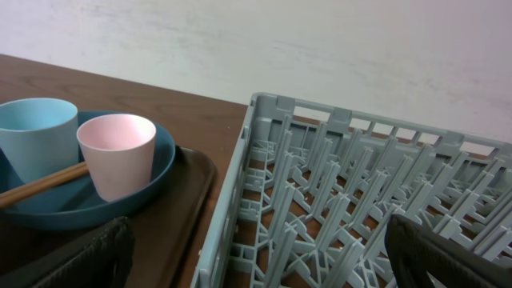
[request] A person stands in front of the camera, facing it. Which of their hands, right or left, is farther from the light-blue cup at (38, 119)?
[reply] Left
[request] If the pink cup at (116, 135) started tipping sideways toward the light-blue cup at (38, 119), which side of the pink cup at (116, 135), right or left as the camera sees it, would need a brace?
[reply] Left
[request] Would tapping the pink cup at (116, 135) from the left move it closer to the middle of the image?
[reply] Yes
